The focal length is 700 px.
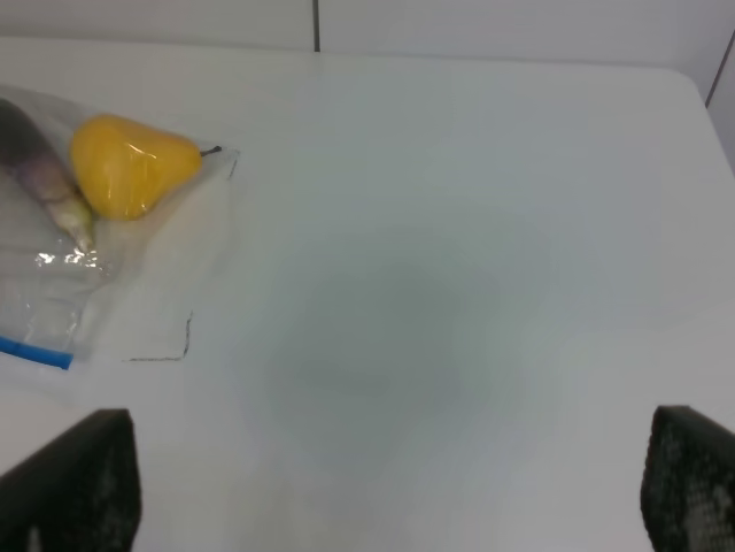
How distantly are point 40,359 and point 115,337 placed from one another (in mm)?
45

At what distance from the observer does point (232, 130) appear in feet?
2.00

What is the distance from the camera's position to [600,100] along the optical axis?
660 mm

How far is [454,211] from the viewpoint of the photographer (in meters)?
0.55

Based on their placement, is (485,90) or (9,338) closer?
(9,338)

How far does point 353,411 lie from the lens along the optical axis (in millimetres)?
431

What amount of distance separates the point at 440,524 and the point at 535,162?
1.083ft

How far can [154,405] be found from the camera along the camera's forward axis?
1.411 feet

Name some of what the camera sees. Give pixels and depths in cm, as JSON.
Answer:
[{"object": "yellow fruit", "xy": [128, 167], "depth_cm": 50.4}]

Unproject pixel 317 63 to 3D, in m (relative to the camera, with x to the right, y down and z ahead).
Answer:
(-0.051, -0.208, 0.687)

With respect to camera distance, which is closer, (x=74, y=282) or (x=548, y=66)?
(x=74, y=282)

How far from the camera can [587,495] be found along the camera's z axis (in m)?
0.40

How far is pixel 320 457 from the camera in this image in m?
0.41

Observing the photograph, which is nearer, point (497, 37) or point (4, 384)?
point (4, 384)

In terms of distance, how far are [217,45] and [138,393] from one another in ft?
1.37

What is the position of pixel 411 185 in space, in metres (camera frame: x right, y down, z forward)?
(0.034, -0.074, 0.571)

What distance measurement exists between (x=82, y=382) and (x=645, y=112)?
52.8 centimetres

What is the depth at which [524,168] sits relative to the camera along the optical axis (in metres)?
0.59
